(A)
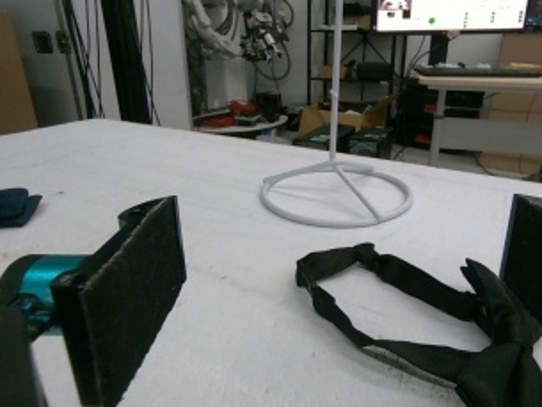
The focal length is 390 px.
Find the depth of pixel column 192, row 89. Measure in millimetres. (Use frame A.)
3061 millimeters

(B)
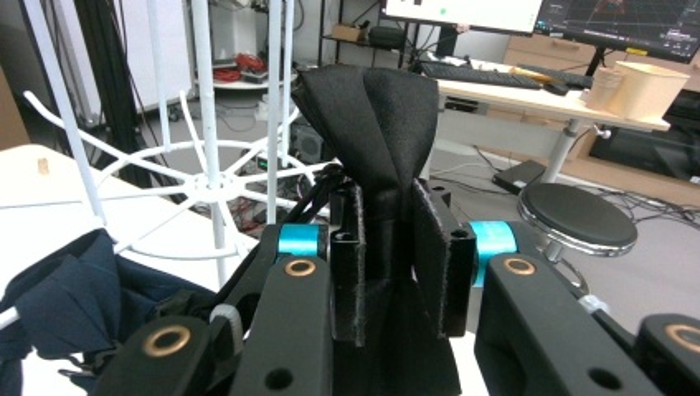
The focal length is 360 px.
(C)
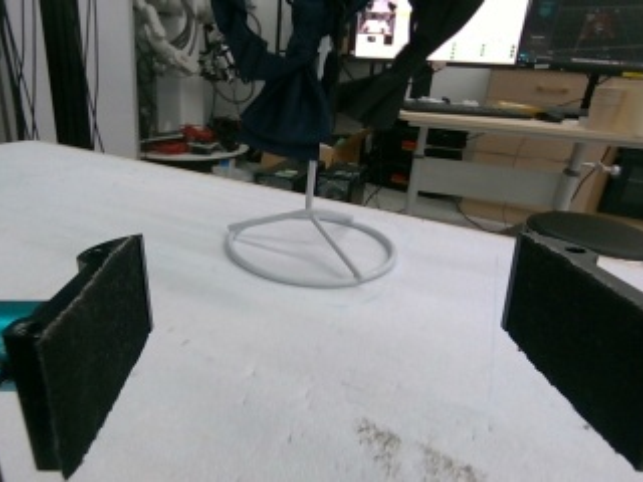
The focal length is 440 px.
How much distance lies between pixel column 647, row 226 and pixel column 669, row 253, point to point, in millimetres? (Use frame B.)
229 millimeters

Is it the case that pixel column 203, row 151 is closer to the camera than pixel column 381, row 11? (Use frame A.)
yes

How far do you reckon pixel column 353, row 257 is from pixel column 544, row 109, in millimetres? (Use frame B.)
1302 millimeters

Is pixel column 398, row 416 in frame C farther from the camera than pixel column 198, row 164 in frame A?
no

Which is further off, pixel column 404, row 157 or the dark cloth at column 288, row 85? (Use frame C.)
pixel column 404, row 157

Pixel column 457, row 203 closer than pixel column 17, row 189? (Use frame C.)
no

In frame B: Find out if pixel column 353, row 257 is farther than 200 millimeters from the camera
no

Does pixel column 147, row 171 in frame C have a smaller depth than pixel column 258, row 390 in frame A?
no

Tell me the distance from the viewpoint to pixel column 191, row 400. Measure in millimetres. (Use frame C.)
189 millimeters

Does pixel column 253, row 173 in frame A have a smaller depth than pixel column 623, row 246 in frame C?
yes

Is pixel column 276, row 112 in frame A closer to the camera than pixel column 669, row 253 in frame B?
no

